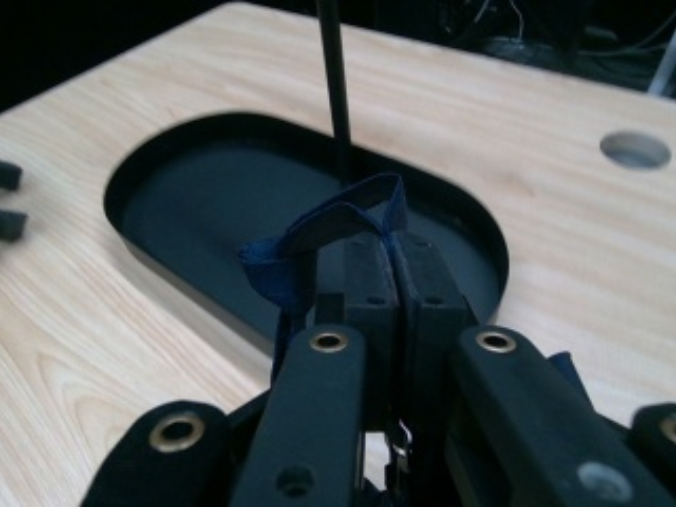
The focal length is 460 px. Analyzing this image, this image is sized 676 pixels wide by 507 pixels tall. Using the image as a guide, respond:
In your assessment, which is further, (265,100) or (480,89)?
(265,100)

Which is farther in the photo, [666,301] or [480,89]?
[480,89]

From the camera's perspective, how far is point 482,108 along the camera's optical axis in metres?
0.403

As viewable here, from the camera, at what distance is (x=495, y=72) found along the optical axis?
444 millimetres

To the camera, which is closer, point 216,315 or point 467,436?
point 467,436

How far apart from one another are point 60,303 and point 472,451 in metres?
0.310

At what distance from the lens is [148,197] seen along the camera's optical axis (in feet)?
1.200

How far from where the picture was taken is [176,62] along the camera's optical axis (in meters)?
0.533

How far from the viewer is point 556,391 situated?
0.060m

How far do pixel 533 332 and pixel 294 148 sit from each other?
231 mm

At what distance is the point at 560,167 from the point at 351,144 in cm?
15.9

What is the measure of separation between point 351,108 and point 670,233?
0.272 m

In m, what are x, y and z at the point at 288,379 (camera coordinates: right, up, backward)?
(-0.007, -0.017, -0.064)

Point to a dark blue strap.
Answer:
(324, 233)

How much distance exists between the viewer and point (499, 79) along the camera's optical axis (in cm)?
43.5

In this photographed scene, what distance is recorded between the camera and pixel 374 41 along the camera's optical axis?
0.518 m

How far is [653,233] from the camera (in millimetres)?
290

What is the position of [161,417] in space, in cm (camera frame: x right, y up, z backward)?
(-2.3, -2.2, -6.1)
